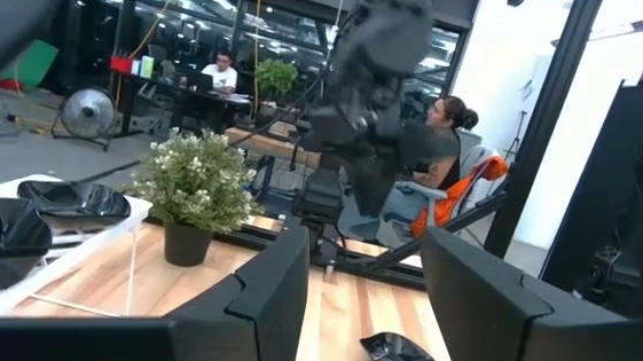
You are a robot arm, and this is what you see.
[request] What's the camera depth reading for point (4, 95)?
[reply] 4.33 m
[request] How far off is point (393, 216) from whoever took this picture?
[reply] 2.24 m
[request] Tell me how far into the scene point (267, 283) sits, measured from the camera.
[reply] 0.07 m
[request] Depth to point (171, 208), please.
[reply] 0.56 m
[request] distance from camera to point (468, 95)?
[reply] 3.49 m
[request] Find out if point (486, 244) is farther than 0.4 m from the camera
Answer yes or no.
[reply] Yes
